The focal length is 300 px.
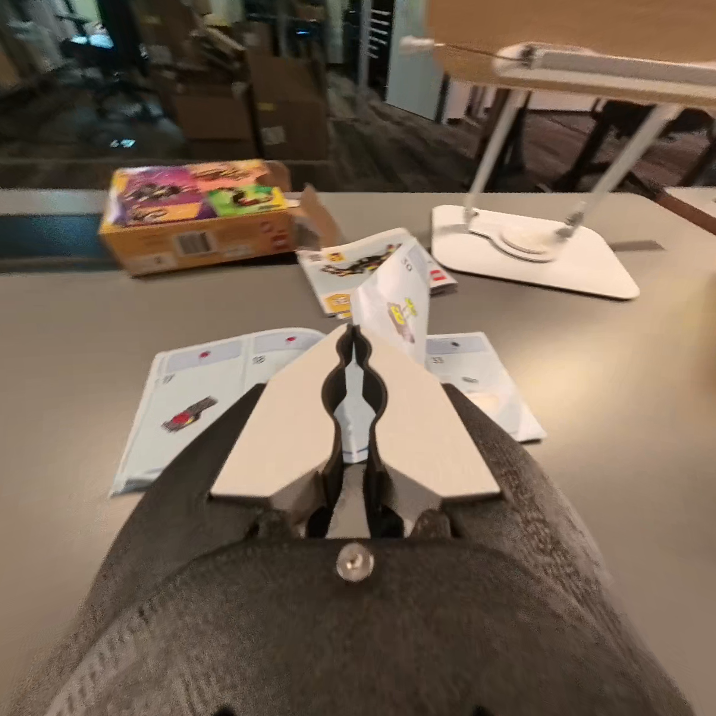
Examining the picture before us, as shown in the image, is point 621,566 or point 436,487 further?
point 621,566

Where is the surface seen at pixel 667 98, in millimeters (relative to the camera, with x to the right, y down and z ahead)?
(255, -214, 248)

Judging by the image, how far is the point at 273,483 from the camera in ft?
0.218

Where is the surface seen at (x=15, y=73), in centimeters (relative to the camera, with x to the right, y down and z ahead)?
(-297.3, -247.4, 261.0)

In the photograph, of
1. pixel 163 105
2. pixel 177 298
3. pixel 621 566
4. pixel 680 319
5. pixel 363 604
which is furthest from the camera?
pixel 163 105

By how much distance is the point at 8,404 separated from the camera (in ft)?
0.627

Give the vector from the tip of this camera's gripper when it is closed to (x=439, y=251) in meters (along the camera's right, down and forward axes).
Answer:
(0.094, -0.107, 0.194)

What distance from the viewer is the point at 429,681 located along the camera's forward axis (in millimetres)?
39

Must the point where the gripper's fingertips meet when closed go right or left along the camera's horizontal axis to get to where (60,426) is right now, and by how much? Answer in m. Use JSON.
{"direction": "left", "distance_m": 0.184}

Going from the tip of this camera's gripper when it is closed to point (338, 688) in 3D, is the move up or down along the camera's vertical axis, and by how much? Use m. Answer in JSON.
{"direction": "down", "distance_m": 0.057}

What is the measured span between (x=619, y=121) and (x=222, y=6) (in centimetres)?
405.4

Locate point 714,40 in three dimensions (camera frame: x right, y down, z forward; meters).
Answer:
(0.279, -0.248, 0.235)

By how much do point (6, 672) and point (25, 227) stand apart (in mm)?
391

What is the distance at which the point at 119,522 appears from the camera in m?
0.155

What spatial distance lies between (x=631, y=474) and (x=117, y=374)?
354 mm

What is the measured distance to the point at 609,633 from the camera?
4.6 cm

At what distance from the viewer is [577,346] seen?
0.874 feet

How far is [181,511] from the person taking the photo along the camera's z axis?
0.200 feet

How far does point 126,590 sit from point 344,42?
6.204m

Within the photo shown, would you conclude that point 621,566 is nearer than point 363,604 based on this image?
No

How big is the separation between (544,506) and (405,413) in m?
0.037

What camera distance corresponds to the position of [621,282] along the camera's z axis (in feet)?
1.096

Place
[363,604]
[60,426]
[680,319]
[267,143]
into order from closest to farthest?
[363,604], [60,426], [680,319], [267,143]

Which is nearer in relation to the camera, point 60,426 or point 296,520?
point 296,520

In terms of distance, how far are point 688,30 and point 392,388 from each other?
15.10 inches

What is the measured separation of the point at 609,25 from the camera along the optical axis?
0.750 feet

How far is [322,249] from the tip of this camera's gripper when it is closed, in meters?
0.210
